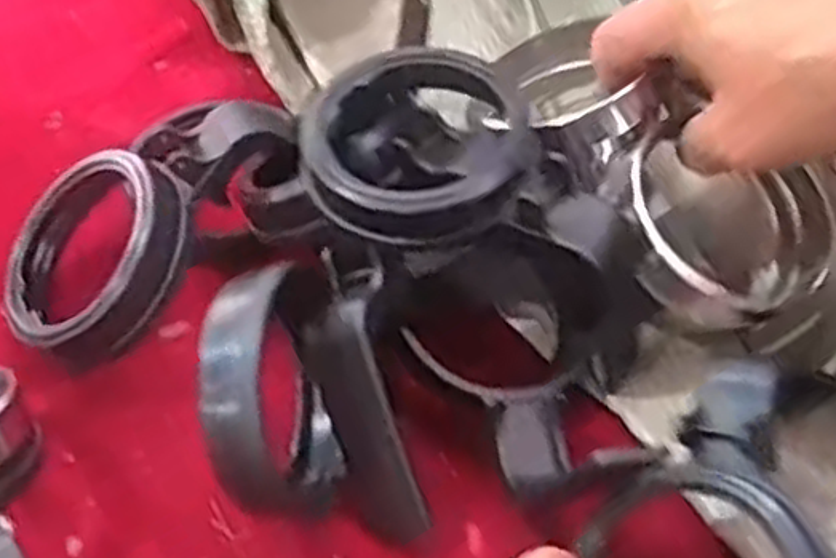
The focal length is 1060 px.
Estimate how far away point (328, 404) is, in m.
0.281
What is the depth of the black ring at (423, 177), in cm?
32.9
